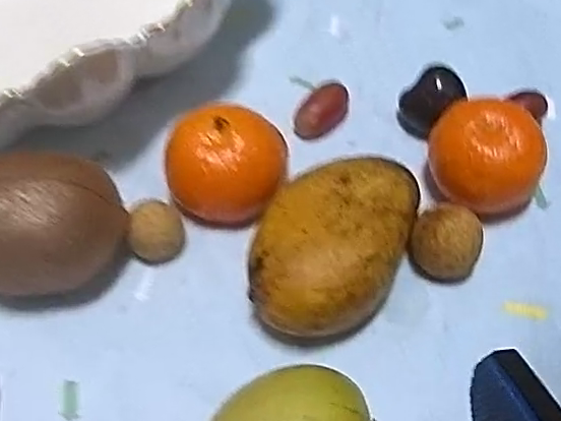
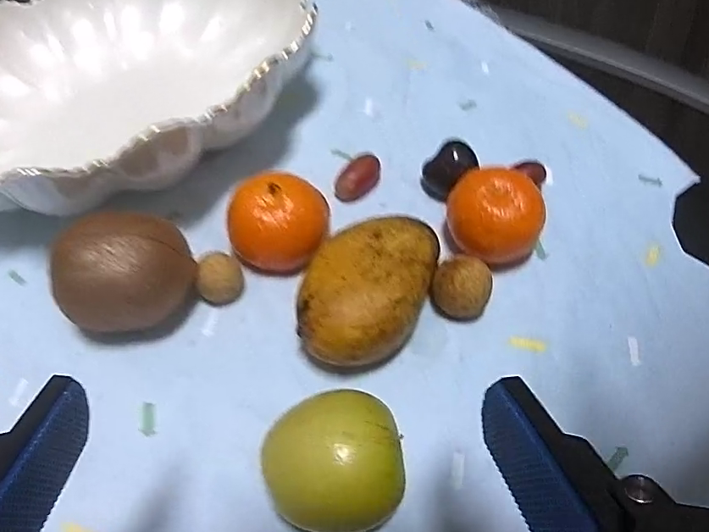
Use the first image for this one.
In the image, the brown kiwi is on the left.
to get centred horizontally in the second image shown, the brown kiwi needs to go right.
